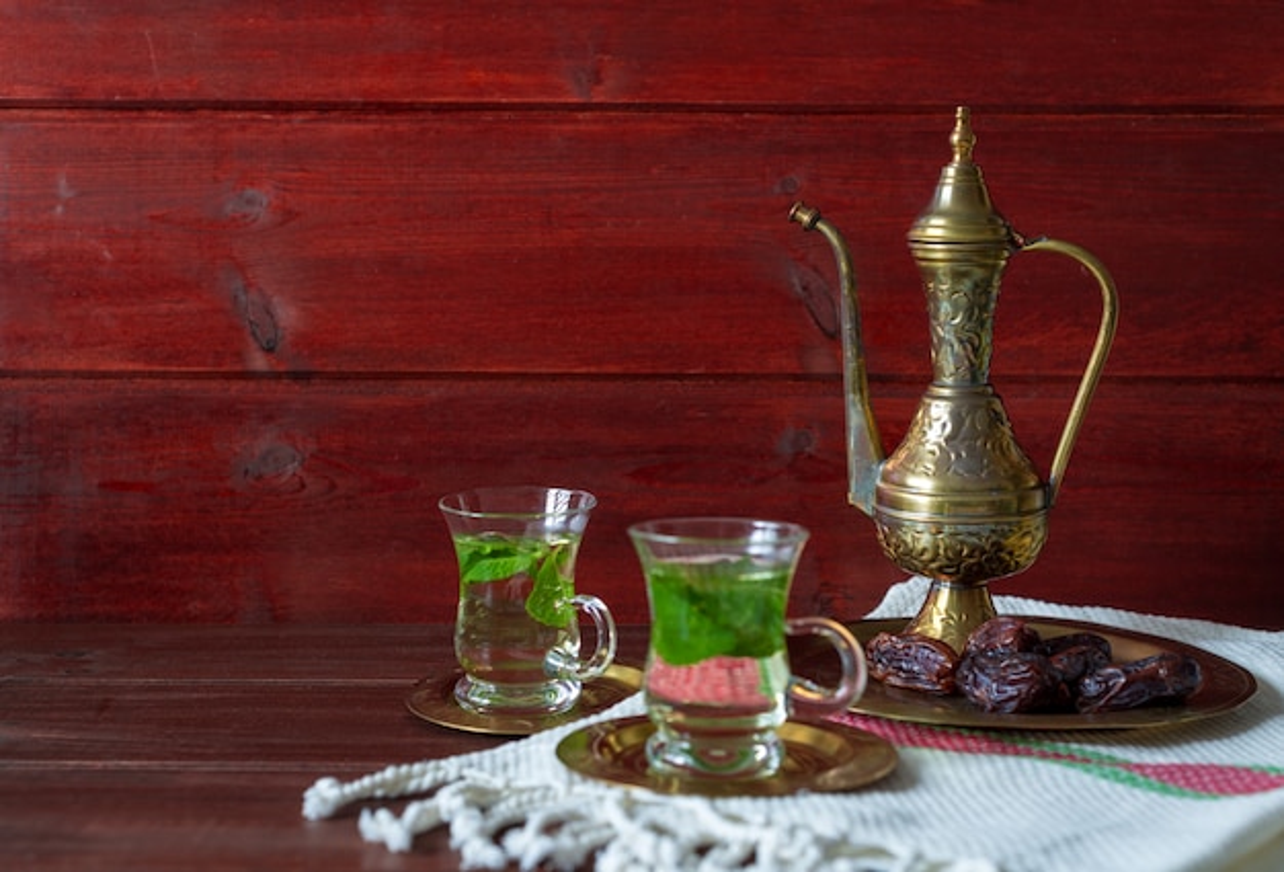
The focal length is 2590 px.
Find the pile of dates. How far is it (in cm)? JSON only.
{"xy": [1030, 671], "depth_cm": 98.8}
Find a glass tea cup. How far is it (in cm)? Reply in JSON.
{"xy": [729, 647], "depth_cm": 91.5}
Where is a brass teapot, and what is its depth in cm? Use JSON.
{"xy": [958, 415], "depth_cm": 104.3}
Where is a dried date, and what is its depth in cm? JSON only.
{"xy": [1139, 684], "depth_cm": 98.9}
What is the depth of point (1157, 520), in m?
1.273
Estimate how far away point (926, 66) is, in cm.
124.1
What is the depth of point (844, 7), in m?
1.238
